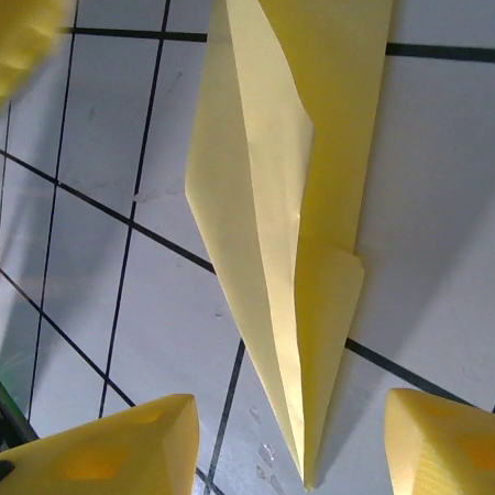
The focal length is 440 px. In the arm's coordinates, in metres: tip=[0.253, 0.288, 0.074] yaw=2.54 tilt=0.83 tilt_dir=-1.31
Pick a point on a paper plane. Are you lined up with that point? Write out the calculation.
Paper plane: pixel (289, 239)
Spot straight below the gripper: (412, 362)
Offset right in the picture ≈ -0.040 m
Offset up in the picture ≈ 0.042 m
Picture right, in the arm's axes = (cos(yaw), sin(yaw)) = (cos(2.54), sin(2.54)) = (-0.824, 0.566)
Picture up, in the arm's axes = (-sin(yaw), cos(yaw)) = (-0.566, -0.824)
Move = offset right × picture right + offset up × picture up = -0.040 × (-0.824, 0.566) + 0.042 × (-0.566, -0.824) = (0.009, -0.057) m
Goal = tip + move = (0.253, 0.288) + (0.009, -0.057) = (0.262, 0.231) m
Length of the move = √(0.009² + (-0.057)²) = 0.058 m
Lined up (within 0.02 m)? 0.058 ≥ 0.02, so no
